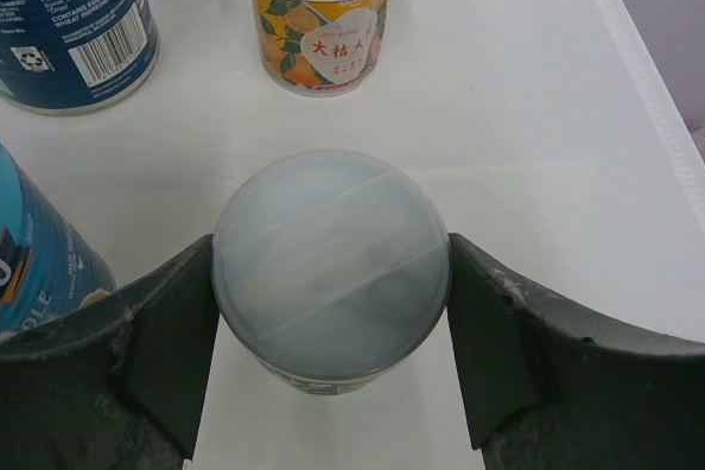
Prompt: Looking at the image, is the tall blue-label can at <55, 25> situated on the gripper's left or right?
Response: Confirmed: left.

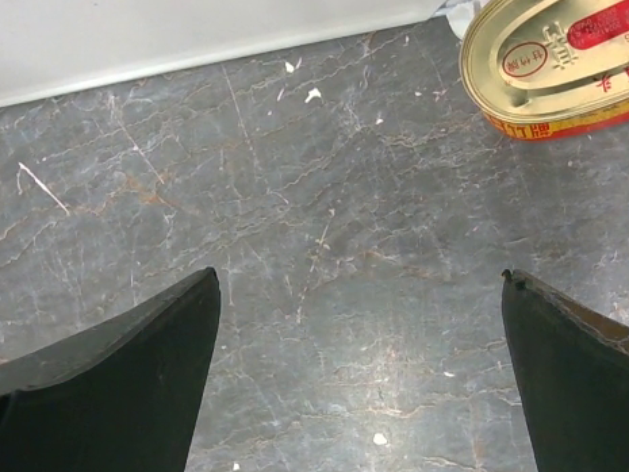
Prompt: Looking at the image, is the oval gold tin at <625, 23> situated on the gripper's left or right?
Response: Confirmed: right.

